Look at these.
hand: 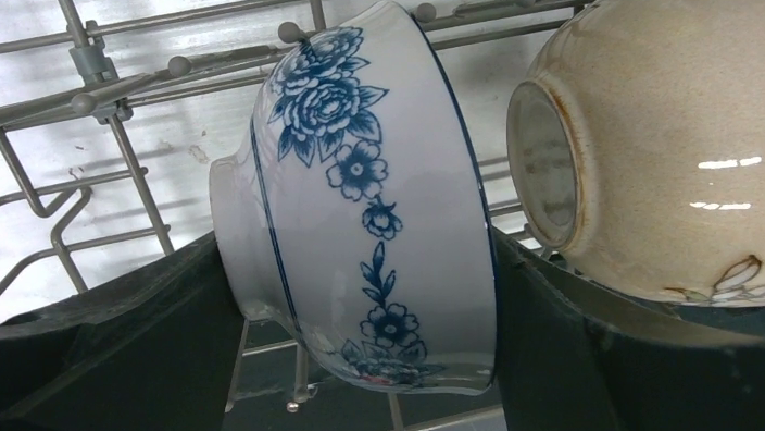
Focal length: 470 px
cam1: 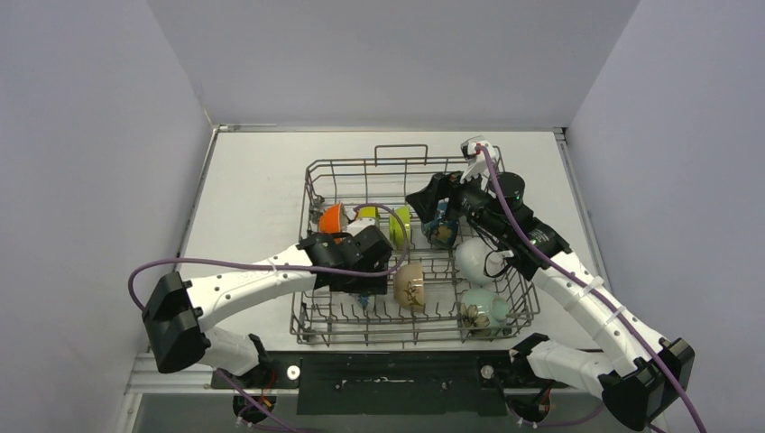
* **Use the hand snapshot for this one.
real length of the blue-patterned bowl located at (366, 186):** 4 inches
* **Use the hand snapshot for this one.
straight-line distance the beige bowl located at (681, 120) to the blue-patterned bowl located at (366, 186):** 3 inches
